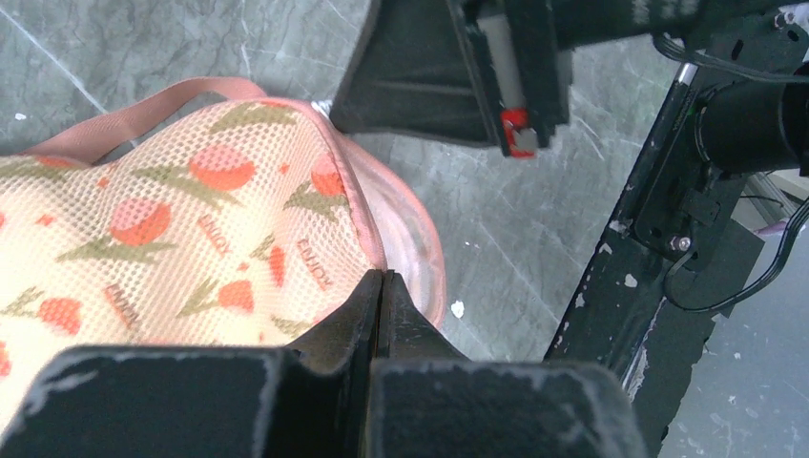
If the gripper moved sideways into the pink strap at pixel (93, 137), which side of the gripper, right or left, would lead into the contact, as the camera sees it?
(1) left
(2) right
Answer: (1)
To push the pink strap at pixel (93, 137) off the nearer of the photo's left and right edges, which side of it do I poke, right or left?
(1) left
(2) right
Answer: (2)
